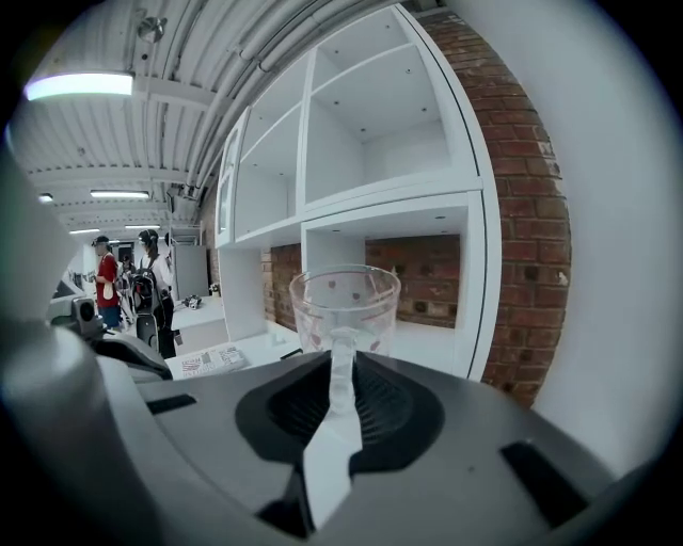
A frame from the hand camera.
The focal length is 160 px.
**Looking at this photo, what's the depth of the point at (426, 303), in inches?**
18.2 inches

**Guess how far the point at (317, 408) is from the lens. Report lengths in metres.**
0.076 metres

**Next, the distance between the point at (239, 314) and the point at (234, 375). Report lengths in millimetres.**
960 millimetres

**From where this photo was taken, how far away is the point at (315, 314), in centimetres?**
10.9 centimetres

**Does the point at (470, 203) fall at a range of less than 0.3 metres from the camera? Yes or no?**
yes

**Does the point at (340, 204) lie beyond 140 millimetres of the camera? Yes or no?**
yes

